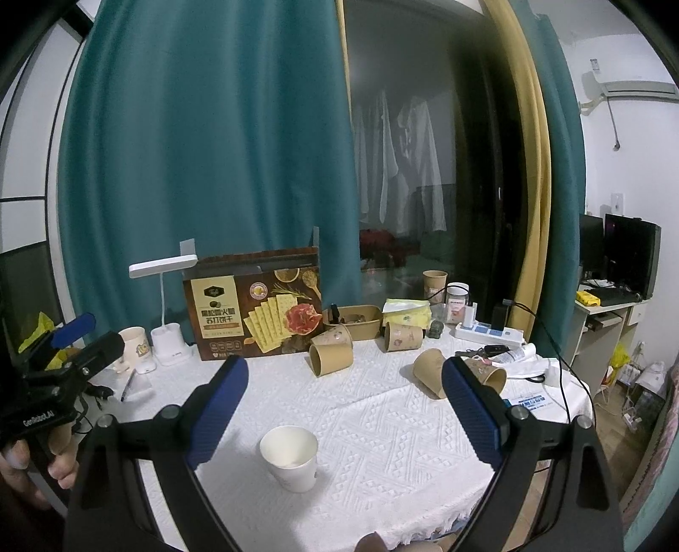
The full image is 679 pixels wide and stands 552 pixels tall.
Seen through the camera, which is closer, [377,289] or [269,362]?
[269,362]

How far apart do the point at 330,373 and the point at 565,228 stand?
1.007 m

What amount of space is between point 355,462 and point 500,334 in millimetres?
483

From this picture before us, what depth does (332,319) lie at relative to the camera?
0.740 m

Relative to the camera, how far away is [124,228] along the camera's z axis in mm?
510

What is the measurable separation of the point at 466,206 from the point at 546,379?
1.009 meters

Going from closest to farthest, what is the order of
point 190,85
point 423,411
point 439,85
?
point 423,411 → point 190,85 → point 439,85

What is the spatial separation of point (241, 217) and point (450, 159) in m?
1.140

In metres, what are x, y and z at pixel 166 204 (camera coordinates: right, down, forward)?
(-0.467, -0.209, 0.546)

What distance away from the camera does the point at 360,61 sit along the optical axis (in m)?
0.865

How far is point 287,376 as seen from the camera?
537mm

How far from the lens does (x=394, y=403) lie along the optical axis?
439 mm

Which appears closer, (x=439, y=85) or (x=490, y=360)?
(x=490, y=360)

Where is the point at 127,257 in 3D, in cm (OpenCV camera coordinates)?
(-60.2, -7.5, 53.6)

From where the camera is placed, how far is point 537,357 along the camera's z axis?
19.30 inches

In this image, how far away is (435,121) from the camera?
1139 millimetres

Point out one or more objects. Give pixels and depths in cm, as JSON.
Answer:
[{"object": "brown cracker box", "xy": [254, 314], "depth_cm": 58.2}, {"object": "white desk lamp", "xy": [163, 263], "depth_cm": 41.9}, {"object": "power strip", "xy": [488, 333], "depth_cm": 59.1}, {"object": "mug", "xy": [133, 344], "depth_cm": 49.2}]

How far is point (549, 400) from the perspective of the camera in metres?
0.351
